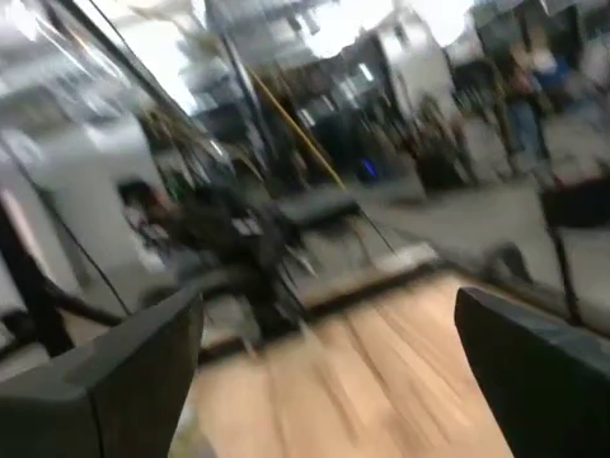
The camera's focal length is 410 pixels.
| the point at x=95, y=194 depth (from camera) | 14.5 ft |
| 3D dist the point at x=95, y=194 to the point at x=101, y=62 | 4.4 ft |
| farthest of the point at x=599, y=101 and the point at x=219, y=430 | the point at x=599, y=101 |
